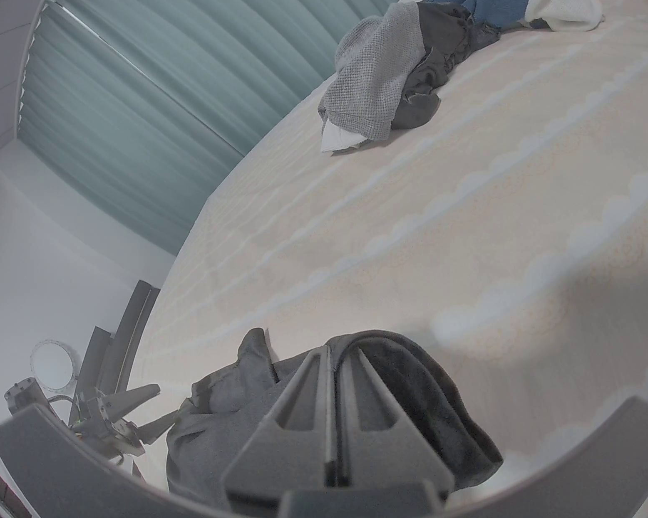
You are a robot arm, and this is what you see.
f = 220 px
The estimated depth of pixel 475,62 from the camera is seventeen centimetres.
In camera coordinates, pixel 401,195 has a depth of seventeen centimetres.
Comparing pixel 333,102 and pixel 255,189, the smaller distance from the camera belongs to pixel 333,102.
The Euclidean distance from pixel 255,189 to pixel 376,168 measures thirty-eight centimetres.
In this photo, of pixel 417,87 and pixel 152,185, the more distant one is pixel 152,185.
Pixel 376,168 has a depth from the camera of twenty-one centimetres.
